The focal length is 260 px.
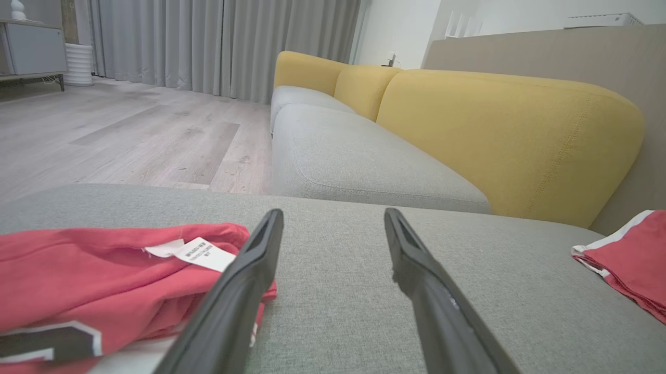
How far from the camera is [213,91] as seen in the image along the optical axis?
3162 mm

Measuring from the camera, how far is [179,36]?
9.252ft

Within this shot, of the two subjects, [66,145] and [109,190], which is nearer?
[109,190]

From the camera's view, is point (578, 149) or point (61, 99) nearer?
point (578, 149)

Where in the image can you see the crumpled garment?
(104, 280)

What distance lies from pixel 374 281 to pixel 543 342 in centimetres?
15.0

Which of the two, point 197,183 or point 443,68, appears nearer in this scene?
point 197,183

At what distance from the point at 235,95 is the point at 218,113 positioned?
1073 millimetres

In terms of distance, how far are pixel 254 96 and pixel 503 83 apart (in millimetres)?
3140

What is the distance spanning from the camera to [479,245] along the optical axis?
0.335m

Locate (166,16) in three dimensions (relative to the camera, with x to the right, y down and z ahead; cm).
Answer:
(-184.8, -203.7, 271.1)

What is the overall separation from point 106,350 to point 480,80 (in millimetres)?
1105

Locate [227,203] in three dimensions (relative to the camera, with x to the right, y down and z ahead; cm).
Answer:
(-13.6, 0.5, 32.8)

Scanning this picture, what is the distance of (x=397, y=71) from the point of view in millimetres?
1517

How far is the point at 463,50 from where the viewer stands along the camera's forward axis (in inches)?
53.75

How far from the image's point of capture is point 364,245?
28.4 cm

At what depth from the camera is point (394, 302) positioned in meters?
0.216

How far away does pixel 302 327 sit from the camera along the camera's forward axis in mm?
180
